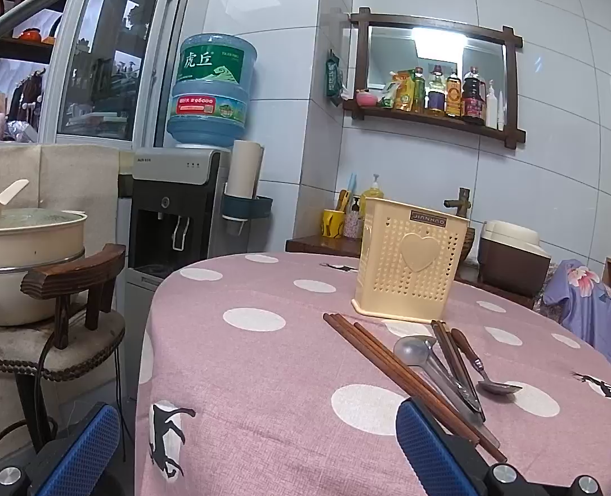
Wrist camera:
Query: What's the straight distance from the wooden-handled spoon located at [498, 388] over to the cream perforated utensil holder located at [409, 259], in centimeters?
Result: 20.9
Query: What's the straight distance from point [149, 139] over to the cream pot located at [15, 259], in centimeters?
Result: 85.7
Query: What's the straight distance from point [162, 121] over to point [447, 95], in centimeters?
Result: 108.8
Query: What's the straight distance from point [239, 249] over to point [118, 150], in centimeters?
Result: 53.4
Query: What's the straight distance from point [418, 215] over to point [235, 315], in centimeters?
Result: 26.0
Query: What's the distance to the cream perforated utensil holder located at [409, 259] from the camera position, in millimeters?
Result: 442
